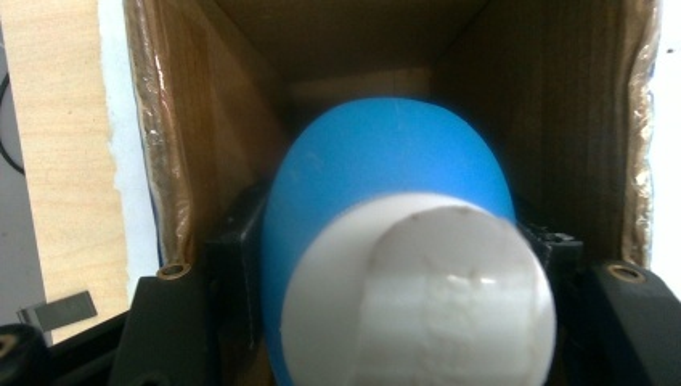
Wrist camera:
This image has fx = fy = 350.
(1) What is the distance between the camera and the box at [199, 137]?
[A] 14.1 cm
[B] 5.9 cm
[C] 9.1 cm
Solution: [C] 9.1 cm
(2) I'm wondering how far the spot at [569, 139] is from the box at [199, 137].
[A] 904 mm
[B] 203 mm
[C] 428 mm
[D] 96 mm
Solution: [D] 96 mm
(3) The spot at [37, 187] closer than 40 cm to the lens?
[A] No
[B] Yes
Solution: [B] Yes
